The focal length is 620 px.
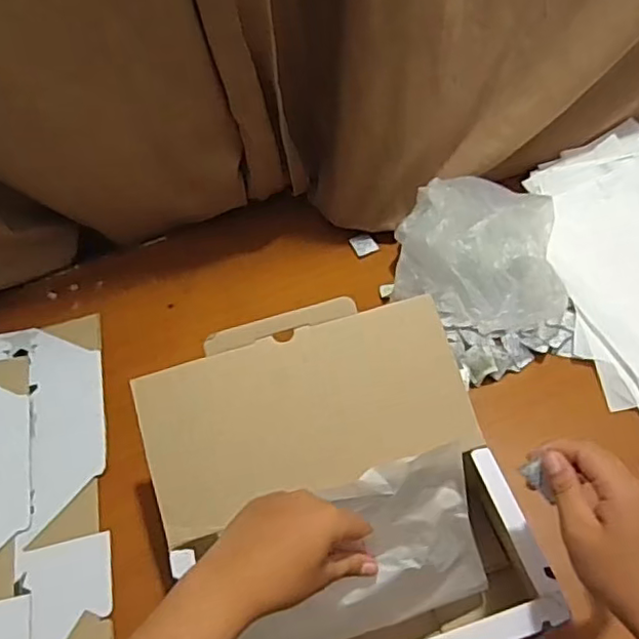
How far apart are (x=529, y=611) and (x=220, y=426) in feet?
0.934

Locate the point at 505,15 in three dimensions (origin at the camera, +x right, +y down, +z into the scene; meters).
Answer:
(0.195, -0.317, 0.663)

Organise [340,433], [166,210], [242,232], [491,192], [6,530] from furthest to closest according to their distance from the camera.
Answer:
[242,232] → [166,210] → [491,192] → [6,530] → [340,433]

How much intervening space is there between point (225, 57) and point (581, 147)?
491 mm

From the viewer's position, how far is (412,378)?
53.9 centimetres

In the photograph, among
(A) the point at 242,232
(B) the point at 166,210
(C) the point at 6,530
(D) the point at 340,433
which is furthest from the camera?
(A) the point at 242,232

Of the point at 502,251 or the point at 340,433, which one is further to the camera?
the point at 502,251

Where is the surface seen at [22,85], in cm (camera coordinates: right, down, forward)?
(-27.7, -21.7, 59.6)

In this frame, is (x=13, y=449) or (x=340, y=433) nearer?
(x=340, y=433)

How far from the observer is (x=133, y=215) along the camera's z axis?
0.755 metres

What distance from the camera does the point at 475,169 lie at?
0.775 metres

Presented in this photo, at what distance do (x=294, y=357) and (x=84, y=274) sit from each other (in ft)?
1.346

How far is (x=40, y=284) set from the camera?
0.824m

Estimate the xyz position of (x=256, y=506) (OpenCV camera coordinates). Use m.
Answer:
(-0.043, 0.128, 0.423)

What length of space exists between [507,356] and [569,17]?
37.8 centimetres

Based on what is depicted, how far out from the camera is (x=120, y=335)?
753mm

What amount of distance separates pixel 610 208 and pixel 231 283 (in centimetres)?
49.1

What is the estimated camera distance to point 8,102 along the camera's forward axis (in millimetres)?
600

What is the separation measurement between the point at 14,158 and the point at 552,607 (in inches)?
25.16

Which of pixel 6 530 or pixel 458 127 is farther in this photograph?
pixel 458 127

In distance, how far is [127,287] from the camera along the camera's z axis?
802 millimetres

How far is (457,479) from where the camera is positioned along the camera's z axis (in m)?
0.522

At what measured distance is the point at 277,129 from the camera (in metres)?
0.711
